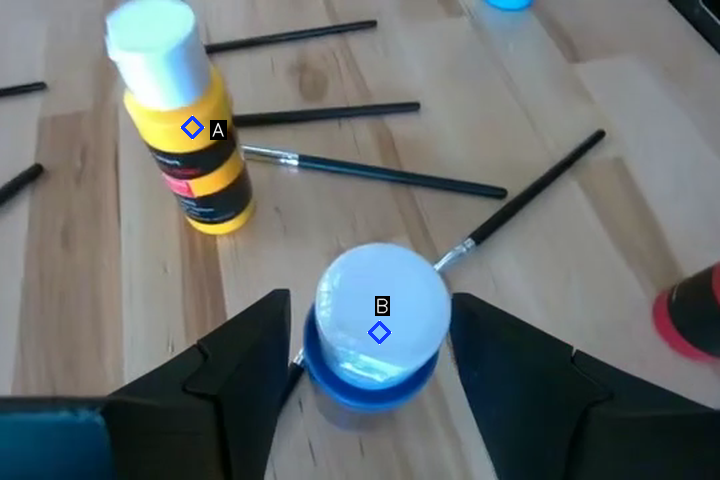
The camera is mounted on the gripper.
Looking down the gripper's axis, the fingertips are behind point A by 0.05 m.
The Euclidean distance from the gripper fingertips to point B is 0.03 m.
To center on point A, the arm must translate left.
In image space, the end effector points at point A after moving up.
